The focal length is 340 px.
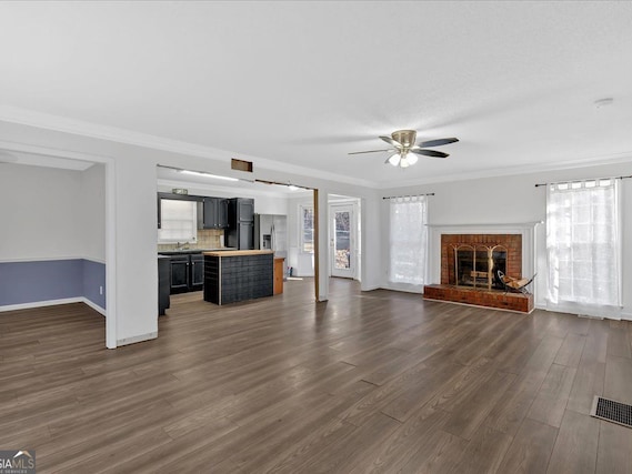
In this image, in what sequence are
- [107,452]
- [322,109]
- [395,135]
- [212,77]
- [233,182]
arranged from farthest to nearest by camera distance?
[233,182], [395,135], [322,109], [212,77], [107,452]

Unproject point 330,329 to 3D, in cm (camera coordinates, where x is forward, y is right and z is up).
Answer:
(475, 20, -129)

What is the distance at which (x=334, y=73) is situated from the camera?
8.38 feet

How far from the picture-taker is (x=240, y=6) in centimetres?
180

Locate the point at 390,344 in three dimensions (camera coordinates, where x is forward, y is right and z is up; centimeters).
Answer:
(407, 89, -129)

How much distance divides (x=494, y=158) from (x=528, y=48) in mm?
3471

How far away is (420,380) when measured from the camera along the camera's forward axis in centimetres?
309

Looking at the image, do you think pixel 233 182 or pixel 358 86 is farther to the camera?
pixel 233 182

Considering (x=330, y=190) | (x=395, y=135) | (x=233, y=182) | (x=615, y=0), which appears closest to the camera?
(x=615, y=0)

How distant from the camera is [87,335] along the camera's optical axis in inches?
178

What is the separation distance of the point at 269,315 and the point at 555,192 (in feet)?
17.0

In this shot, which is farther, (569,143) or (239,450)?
(569,143)

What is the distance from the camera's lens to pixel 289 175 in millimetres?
5975

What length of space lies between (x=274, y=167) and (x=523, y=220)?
14.7ft

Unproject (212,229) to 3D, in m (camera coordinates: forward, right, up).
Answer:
(8.99, -2.71, 0.20)

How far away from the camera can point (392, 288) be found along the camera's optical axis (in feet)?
25.7

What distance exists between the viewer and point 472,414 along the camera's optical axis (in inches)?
98.4

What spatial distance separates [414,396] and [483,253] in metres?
4.49

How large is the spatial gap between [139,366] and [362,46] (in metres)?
3.49

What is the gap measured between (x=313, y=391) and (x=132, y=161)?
132 inches

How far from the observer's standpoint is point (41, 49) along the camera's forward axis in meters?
2.26

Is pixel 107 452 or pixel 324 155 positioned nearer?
pixel 107 452

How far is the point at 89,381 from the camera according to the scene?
3118 mm
